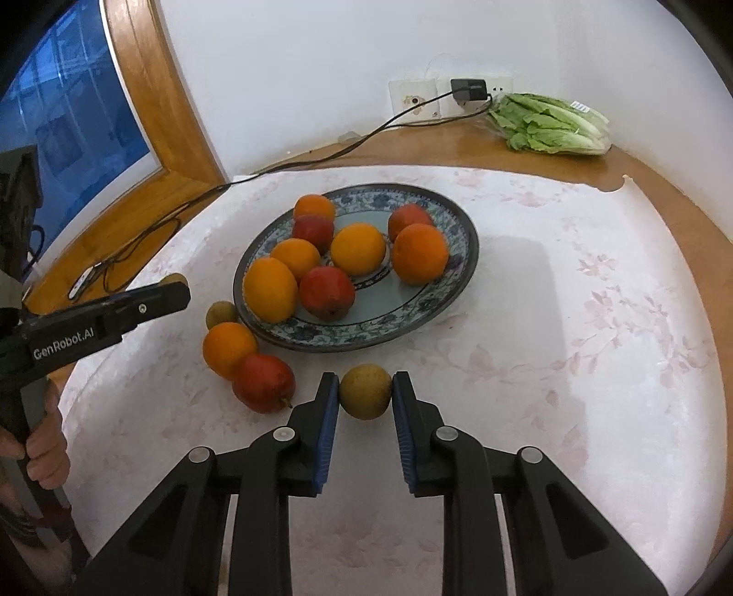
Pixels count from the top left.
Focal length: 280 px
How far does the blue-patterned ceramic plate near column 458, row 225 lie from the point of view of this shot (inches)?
Approx. 7.5 inches
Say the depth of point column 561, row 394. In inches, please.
Approx. 4.5 inches
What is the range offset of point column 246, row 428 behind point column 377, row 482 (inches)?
Approx. 1.1 inches
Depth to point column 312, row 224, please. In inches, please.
Approx. 7.7 inches
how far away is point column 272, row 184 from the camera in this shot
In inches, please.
Approx. 14.3 inches
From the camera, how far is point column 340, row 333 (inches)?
Approx. 6.2 inches
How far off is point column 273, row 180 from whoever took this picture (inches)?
Approx. 14.6 inches
